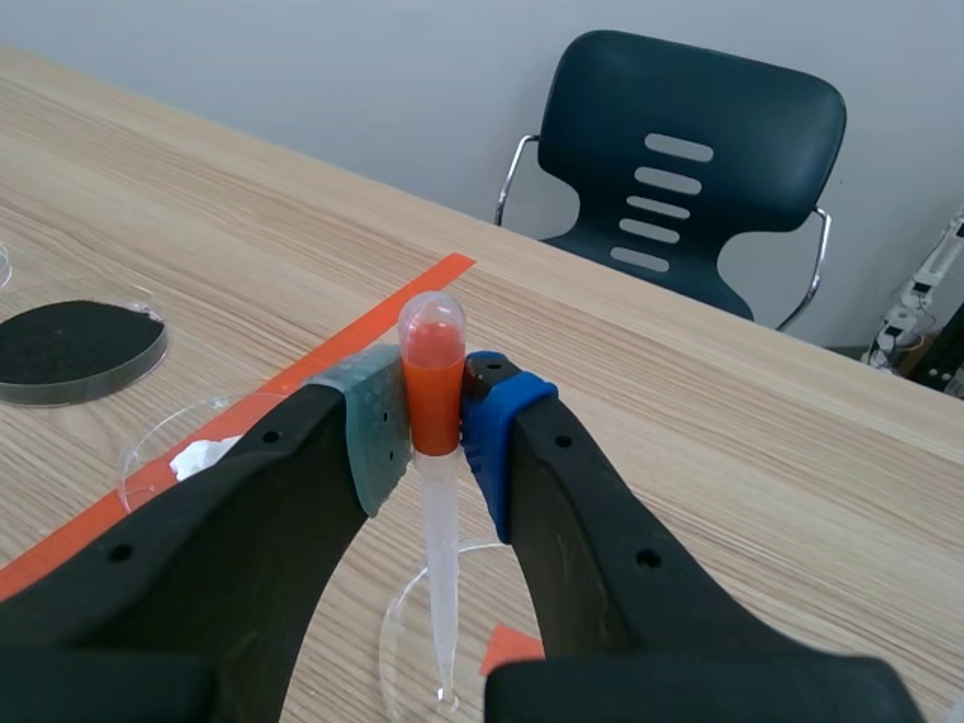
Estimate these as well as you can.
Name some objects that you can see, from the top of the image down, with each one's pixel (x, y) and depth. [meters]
dark blue chair: [671, 152]; 0.940 m
black filled petri dish: [73, 341]; 0.293 m
white crumpled tissue: [199, 455]; 0.238 m
clear petri dish: [145, 472]; 0.242 m
orange tape strip: [53, 550]; 0.211 m
clear petri dish: [493, 592]; 0.225 m

